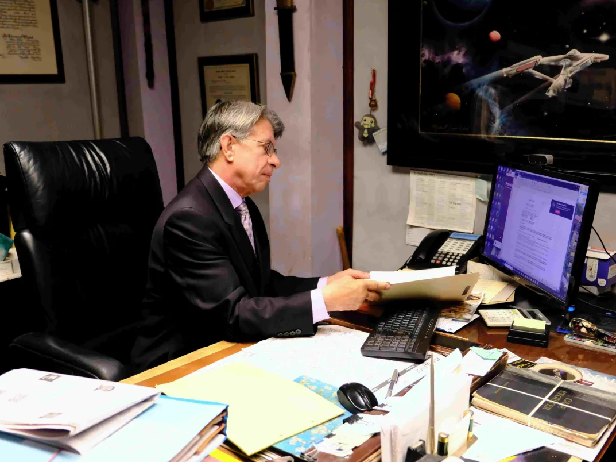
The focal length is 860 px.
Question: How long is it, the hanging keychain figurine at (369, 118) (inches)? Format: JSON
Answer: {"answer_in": 8.9}

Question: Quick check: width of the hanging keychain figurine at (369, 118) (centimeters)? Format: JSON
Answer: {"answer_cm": 6.2}

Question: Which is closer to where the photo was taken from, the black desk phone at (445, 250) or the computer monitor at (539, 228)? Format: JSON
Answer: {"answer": "computer monitor"}

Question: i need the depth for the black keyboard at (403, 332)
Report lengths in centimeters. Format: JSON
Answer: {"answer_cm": 173.1}

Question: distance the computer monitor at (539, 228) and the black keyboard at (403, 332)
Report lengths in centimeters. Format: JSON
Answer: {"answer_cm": 41.4}

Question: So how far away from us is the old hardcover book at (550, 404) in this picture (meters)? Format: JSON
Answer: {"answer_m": 1.470}

